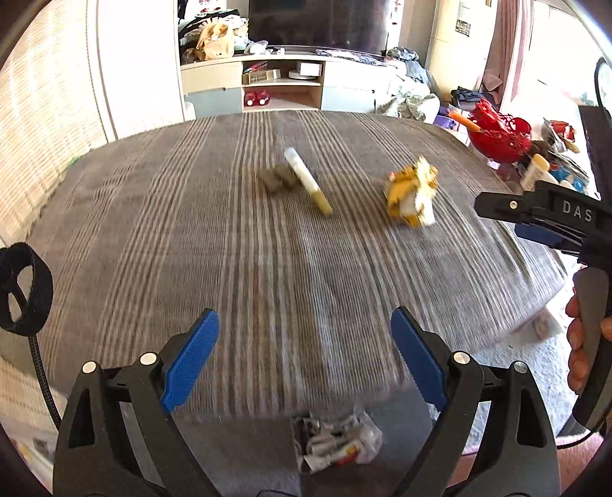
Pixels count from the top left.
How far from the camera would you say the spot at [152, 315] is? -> 15.9 cm
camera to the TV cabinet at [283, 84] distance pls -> 123.5 cm
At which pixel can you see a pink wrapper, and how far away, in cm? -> not in frame
